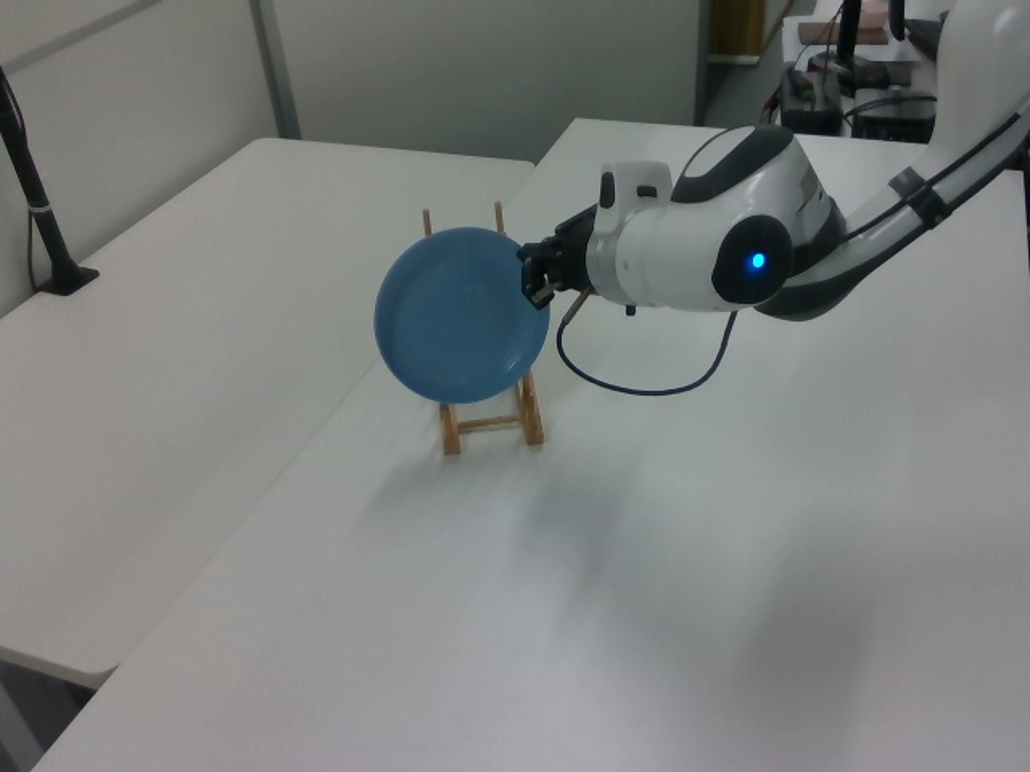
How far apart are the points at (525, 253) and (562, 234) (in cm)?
6.0
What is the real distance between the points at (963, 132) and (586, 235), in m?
0.322
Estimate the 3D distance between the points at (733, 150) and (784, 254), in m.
0.101
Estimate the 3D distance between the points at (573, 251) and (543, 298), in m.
0.077
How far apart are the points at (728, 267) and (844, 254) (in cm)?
14.9
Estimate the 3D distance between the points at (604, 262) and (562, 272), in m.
0.085
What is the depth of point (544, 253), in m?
0.986
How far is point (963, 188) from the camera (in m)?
0.812
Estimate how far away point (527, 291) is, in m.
0.963
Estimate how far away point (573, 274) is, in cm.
91.9
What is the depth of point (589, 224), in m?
0.913
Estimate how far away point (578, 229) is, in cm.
91.9
